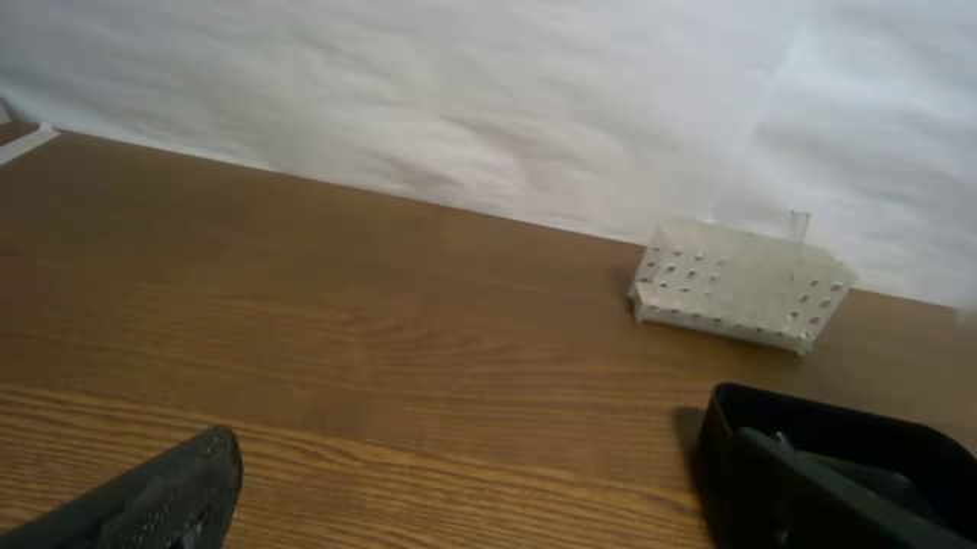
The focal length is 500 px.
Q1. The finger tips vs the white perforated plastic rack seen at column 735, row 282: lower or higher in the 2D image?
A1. lower

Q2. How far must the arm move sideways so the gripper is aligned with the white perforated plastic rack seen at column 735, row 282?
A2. right by 218 mm

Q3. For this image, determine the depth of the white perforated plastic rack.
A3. ~460 mm

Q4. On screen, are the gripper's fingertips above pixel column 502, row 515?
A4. yes

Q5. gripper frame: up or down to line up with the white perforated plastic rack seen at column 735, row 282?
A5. down

